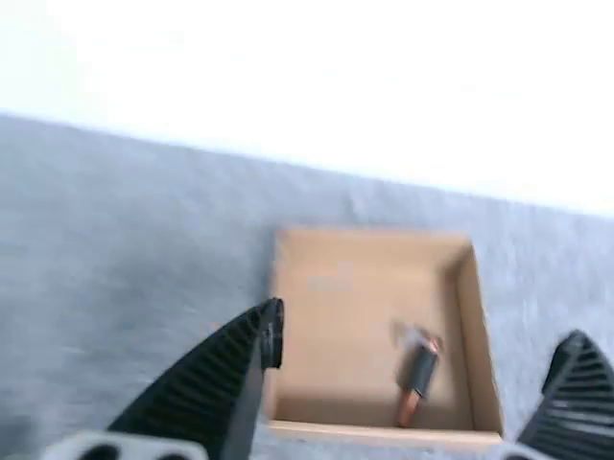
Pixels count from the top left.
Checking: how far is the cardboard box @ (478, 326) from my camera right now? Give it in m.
0.333 meters
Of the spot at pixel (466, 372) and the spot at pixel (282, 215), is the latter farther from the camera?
Yes
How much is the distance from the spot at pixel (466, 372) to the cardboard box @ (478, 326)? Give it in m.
0.044 meters
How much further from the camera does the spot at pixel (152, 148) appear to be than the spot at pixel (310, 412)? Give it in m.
0.145 meters
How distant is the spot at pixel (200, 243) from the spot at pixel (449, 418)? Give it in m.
0.265 meters
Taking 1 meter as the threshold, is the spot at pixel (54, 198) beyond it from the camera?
No
